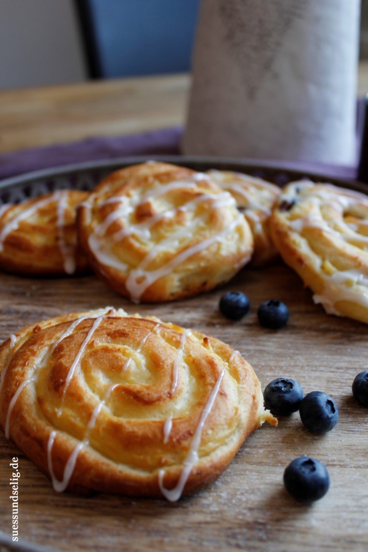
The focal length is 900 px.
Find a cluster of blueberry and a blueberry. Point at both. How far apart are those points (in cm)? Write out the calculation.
Cluster of blueberry: pixel (264, 312), depth: about 42.4 cm
Blueberry: pixel (306, 479), depth: about 33.7 cm
Offset in the image plane: about 6.0 cm
Depth offset = 42.4 - 33.7 = 8.7 cm
Straight-line distance = sqrt(offset in the image plane^2 + depth offset^2) = sqrt(6.0^2 + 8.7^2) = 10.6 cm
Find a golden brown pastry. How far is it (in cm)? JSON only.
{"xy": [162, 233], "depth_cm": 44.4}
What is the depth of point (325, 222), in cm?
44.9
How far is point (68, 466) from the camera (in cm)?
34.0
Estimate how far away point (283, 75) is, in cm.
52.7
